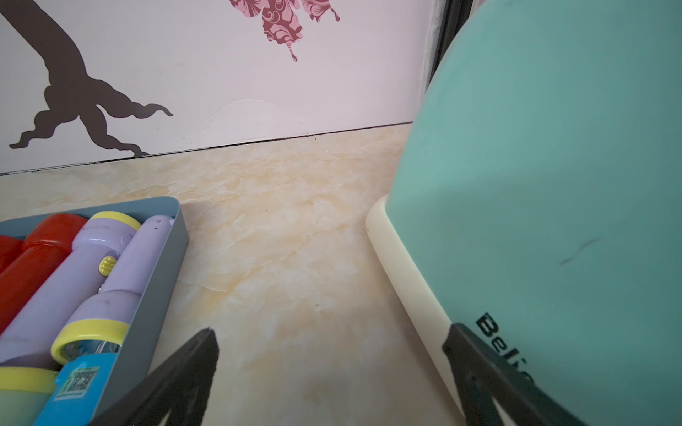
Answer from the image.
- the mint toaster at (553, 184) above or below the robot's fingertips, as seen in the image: Above
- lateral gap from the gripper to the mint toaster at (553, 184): Right by 8.1cm
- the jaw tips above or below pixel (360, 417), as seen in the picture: Above
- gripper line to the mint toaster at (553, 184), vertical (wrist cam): Up by 5.5cm
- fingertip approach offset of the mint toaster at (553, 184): 2.1cm
